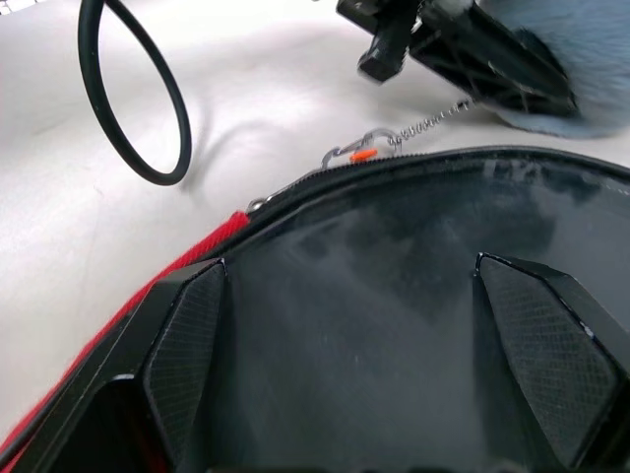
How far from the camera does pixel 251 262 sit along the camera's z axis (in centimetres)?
10.7

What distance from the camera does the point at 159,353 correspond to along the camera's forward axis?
0.063m

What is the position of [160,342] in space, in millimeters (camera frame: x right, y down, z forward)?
(-24, 17, 64)

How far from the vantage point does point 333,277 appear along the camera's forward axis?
0.355ft

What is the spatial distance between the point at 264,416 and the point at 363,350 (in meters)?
0.028

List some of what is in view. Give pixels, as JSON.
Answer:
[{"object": "thin chain", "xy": [433, 122]}]

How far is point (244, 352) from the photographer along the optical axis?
9.4 cm

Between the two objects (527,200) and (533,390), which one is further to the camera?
(527,200)

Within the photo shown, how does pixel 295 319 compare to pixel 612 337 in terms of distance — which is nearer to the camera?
pixel 612 337

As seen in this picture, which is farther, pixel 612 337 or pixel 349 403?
pixel 349 403

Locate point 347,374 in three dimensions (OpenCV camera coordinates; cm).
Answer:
(0.9, 3.3, 9.2)

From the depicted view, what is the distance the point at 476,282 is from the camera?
0.103 m

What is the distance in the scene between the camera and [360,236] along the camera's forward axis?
11.5 cm

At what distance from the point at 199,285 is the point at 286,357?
29 mm

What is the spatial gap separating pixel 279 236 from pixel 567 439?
78 mm

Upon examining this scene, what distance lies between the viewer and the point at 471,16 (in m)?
0.127

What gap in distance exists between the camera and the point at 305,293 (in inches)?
4.14

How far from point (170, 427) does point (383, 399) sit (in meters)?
0.047
